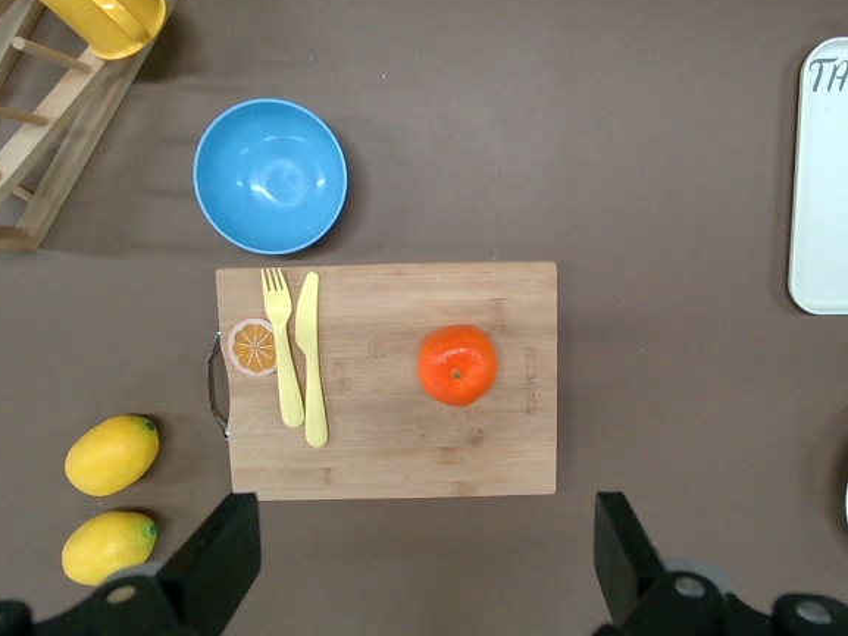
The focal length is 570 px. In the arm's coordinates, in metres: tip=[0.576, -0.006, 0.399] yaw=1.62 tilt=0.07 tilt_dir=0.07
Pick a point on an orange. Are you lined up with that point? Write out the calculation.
Orange: at (457, 365)
Going straight down, the gripper lands at: (453, 291)
Error right in the image ≈ 0.003 m
Error up in the image ≈ -0.055 m
Image right, in the arm's axes = (cos(yaw), sin(yaw)) = (cos(1.62), sin(1.62)) = (-0.049, 0.999)
Image up, in the arm's axes = (-sin(yaw), cos(yaw)) = (-0.999, -0.049)
Move = error right × image right + error up × image up = 0.003 × (-0.049, 0.999) + (-0.055) × (-0.999, -0.049) = (0.055, 0.006) m
Target = tip + move = (0.576, -0.006) + (0.055, 0.006) = (0.631, 0.000) m
Length of the move = √(0.055² + 0.006²) = 0.055 m
Lined up (within 0.02 m)? 0.055 ≥ 0.02, so no
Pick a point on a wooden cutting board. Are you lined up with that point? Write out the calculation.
Wooden cutting board: at (399, 444)
Going straight down, the gripper lands at: (453, 291)
Error right in the image ≈ -0.059 m
Error up in the image ≈ -0.152 m
Image right, in the arm's axes = (cos(yaw), sin(yaw)) = (cos(1.62), sin(1.62)) = (-0.049, 0.999)
Image up, in the arm's axes = (-sin(yaw), cos(yaw)) = (-0.999, -0.049)
Move = error right × image right + error up × image up = -0.059 × (-0.049, 0.999) + (-0.152) × (-0.999, -0.049) = (0.155, -0.051) m
Target = tip + move = (0.576, -0.006) + (0.155, -0.051) = (0.731, -0.057) m
Length of the move = √(0.155² + (-0.051)²) = 0.163 m
Lined up (within 0.02 m)? 0.163 ≥ 0.02, so no
